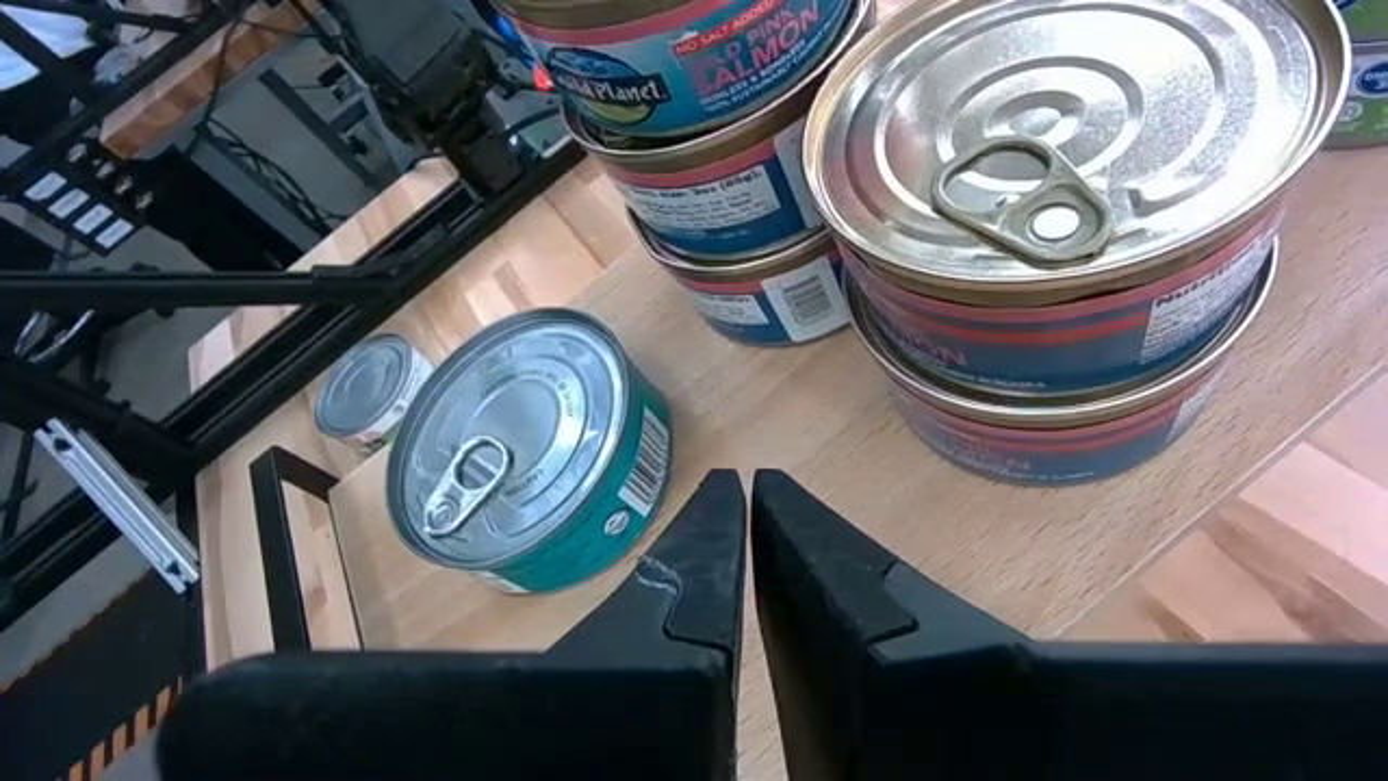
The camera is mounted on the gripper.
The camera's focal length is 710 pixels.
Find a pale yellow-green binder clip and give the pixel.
The camera can't see the pale yellow-green binder clip from here.
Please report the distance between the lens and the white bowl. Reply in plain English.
I don't see any white bowl in this image.
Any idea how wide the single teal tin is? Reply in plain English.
3.3 inches or so.
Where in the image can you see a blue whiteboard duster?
I can't see the blue whiteboard duster here.
